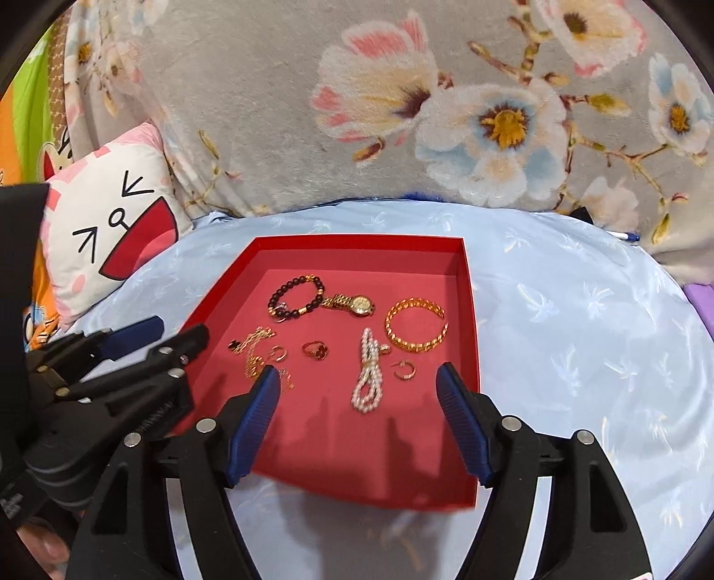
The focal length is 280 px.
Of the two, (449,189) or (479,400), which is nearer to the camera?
(479,400)

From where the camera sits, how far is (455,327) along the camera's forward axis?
9.44 inches

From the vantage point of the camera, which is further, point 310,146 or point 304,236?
point 310,146

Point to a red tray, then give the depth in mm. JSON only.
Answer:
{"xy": [469, 312], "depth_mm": 200}

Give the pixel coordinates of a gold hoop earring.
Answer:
[405,369]

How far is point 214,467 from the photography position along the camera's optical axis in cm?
5.9

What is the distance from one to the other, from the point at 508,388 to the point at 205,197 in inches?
24.14

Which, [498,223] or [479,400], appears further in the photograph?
[498,223]

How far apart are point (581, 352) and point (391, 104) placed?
0.36m

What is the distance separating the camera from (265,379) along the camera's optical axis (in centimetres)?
10.0

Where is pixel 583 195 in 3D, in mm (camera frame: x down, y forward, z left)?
(-161, 298, -345)

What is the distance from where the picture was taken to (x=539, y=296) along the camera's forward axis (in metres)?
0.25

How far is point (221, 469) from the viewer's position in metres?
0.06

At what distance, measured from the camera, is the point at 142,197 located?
376 mm

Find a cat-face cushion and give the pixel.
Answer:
(111, 232)

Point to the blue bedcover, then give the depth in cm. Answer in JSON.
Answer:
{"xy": [580, 335], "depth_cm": 20.9}

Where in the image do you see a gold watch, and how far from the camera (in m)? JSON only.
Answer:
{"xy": [354, 304], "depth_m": 0.264}

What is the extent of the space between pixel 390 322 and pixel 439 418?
10.1cm

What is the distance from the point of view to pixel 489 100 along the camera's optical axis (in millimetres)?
247

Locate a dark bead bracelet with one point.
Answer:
[294, 296]

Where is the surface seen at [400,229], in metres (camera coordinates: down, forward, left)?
(-0.087, 0.334, -0.051)

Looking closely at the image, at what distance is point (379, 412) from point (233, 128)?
460 millimetres

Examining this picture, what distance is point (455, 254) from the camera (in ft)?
0.90
